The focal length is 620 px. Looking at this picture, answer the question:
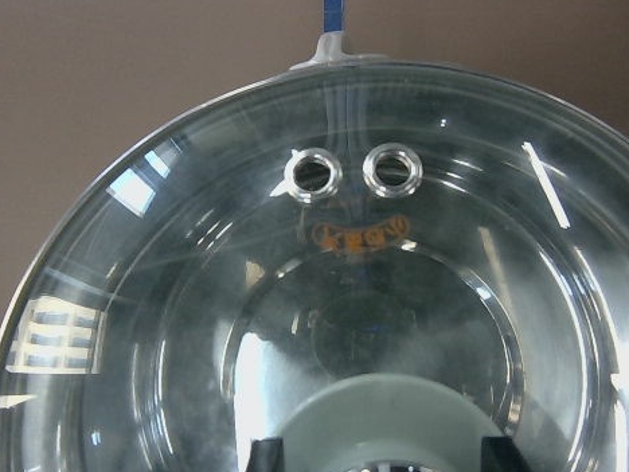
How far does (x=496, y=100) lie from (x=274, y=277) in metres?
0.136

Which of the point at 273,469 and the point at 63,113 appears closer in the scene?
the point at 273,469

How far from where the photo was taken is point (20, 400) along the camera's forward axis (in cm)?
19.2

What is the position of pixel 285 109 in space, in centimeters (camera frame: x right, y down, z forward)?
(-0.9, -4.0, 19.9)

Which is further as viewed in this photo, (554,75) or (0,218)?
(0,218)

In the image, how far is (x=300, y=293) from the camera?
11.42 inches

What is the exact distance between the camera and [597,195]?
0.648 feet

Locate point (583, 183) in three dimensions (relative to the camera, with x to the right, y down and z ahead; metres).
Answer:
(0.087, -0.017, 0.198)

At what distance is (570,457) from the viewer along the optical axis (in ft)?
0.796

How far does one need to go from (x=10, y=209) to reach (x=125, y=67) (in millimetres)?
95

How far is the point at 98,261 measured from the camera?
20.2 cm

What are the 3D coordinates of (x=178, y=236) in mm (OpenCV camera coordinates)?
(-50, 0, 231)

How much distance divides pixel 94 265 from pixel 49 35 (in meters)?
0.178

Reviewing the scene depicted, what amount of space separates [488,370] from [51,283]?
18.8 cm

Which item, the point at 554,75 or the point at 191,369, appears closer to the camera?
the point at 191,369

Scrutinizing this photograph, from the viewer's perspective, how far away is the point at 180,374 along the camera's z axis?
27.0 centimetres

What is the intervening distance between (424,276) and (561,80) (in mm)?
123

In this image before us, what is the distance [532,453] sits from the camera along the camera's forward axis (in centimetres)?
26.0

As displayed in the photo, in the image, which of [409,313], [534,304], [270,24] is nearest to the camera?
[534,304]

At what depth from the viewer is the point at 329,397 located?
15.6cm

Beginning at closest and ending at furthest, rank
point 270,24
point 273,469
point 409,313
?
point 273,469, point 409,313, point 270,24

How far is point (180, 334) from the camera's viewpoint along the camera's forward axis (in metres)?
0.267

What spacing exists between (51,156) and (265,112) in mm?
176
